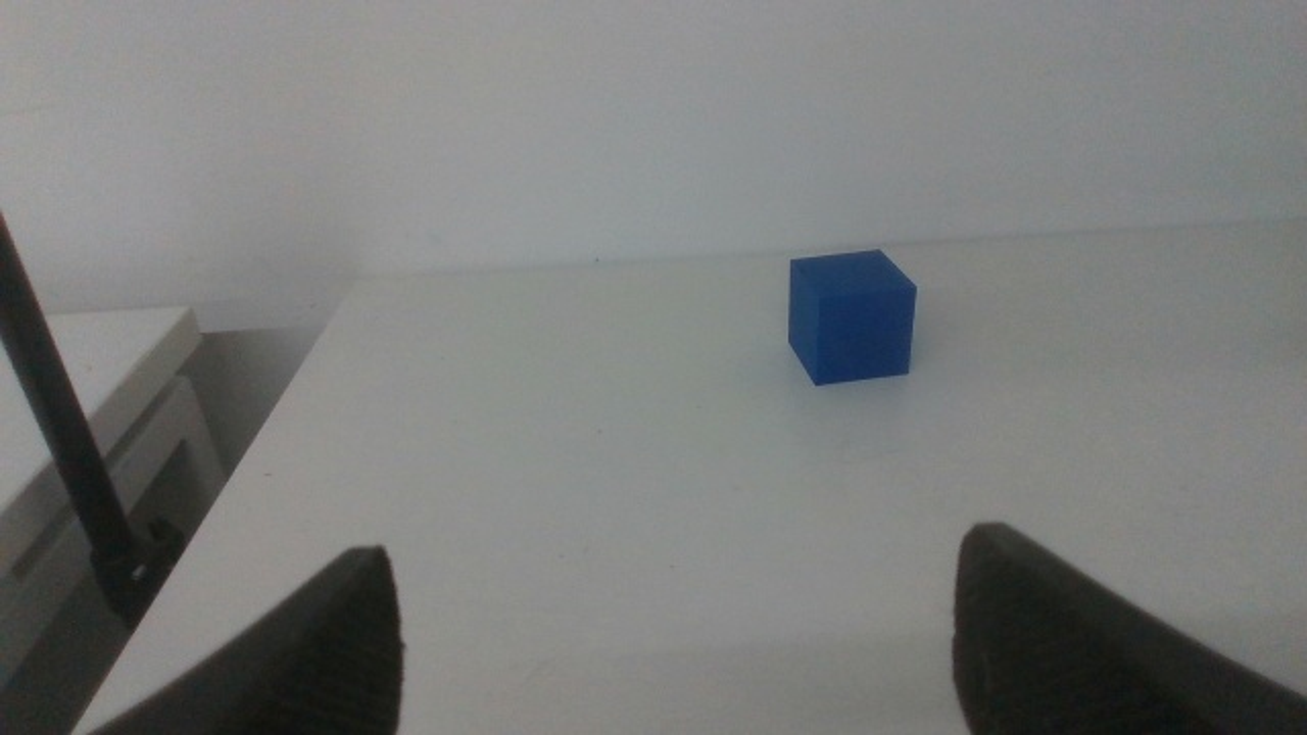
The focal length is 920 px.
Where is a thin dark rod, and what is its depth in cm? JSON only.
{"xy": [74, 460], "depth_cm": 45.4}
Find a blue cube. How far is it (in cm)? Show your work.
Position in the image: (852, 317)
Endpoints: (845, 255), (859, 380)
Size in the image = √((859 − 845)² + (380 − 255)²) = 126 px
True size ≈ 6.8 cm
Distance = focal length × true size / size in the image = 920 × 6.8 / 126 = 49.7 cm
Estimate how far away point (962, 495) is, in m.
0.391
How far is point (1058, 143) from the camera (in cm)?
59.0
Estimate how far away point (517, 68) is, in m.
0.560
